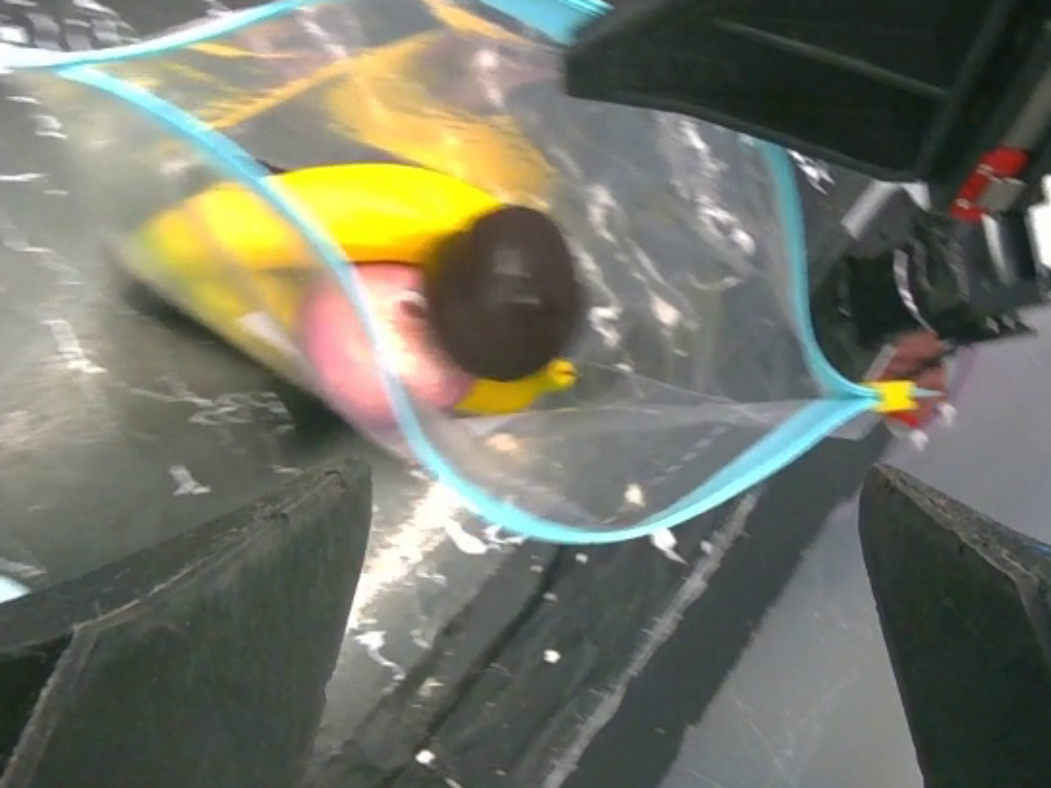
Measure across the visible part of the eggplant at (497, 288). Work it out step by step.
Physical size ≈ 6.2 cm
Edges: (467, 226), (538, 369)
Apparent size = √((538 − 467)² + (369 − 226)²) = 160 px
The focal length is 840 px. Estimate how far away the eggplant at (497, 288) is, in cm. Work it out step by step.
Distance = focal length × physical size ÷ apparent size = 840 × 6.2 ÷ 160 = 32.5 cm
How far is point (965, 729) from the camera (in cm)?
10.5
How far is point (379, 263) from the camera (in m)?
0.330
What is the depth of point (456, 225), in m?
0.330
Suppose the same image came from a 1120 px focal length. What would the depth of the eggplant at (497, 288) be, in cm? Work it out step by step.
Distance = focal length × physical size ÷ apparent size = 1120 × 6.2 ÷ 160 = 43.4 cm
